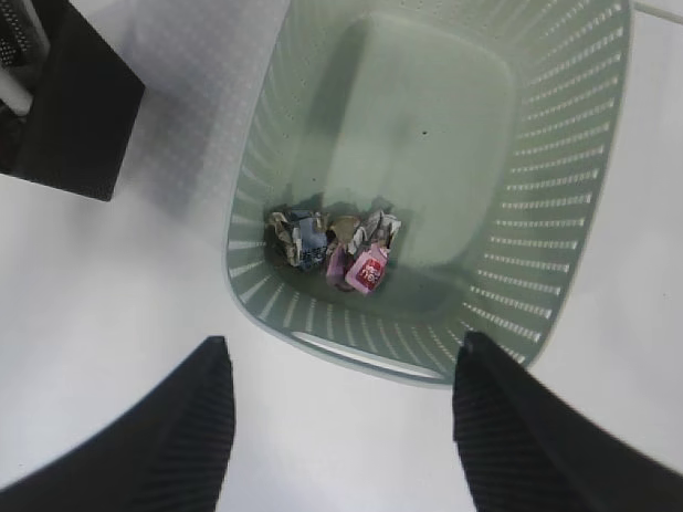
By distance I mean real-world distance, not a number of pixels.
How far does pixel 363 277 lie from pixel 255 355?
8.1 centimetres

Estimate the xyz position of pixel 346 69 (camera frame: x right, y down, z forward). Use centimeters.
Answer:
(0.3, -11.1, 31.9)

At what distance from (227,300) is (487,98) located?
0.197m

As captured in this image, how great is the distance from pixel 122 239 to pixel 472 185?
0.207 metres

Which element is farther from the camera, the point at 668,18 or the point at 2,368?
the point at 668,18

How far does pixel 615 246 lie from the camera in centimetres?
33.6

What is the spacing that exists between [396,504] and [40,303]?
9.17 inches

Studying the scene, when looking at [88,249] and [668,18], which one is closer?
[88,249]

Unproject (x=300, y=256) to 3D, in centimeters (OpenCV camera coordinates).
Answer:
(-2.2, 0.0, 29.0)

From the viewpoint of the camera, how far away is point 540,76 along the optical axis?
30.5cm

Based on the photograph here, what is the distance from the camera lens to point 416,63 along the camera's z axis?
1.058 feet

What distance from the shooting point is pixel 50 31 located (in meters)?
0.214

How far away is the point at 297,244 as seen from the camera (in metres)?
0.289

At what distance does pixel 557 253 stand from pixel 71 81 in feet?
0.742

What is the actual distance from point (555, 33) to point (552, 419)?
0.263 metres

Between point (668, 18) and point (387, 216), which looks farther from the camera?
point (668, 18)

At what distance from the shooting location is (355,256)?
0.297 metres

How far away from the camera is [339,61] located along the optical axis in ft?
1.044

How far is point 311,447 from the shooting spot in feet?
1.052

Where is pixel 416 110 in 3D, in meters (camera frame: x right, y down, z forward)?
(0.045, -0.088, 0.323)

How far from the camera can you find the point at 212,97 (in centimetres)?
31.6
